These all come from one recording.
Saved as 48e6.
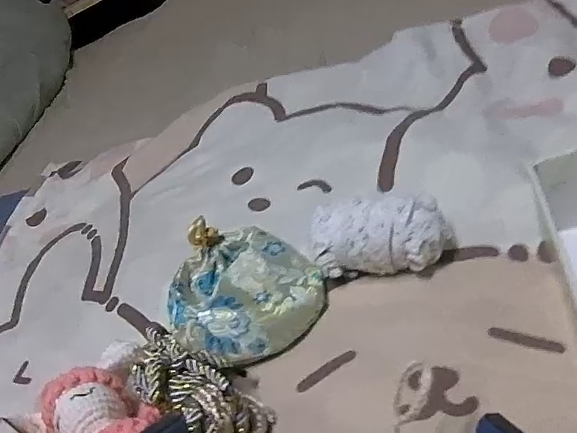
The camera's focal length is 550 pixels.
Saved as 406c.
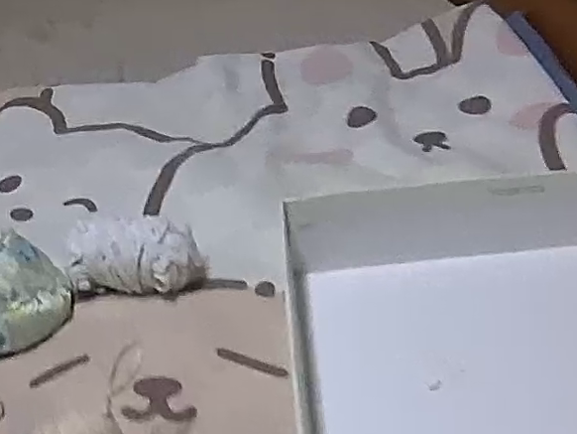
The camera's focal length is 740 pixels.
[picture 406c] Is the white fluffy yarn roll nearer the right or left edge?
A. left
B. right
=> A
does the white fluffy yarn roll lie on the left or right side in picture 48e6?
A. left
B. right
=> B
